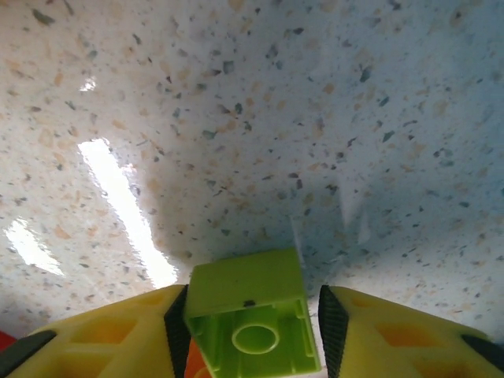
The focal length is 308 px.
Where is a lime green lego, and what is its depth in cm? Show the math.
Position in the image: (243, 285)
Edges: (190, 331), (308, 307)
Size in the image = √((308 - 190)² + (331 - 307)²) = 120 px
Real size ≈ 3.1 cm
Depth = focal length × real size / size in the image = 308 × 3.1 / 120 = 8.0 cm
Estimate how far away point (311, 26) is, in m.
0.068
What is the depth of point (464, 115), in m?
0.076
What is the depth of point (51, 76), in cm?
7.3
